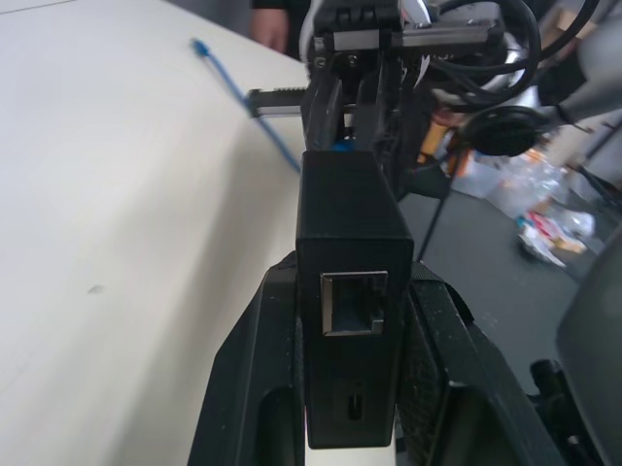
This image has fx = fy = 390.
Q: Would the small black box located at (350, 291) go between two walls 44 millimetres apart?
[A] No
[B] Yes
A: B
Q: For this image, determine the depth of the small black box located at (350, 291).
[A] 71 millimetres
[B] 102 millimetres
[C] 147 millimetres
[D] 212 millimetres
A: A
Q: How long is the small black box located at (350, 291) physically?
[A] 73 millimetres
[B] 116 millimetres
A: A
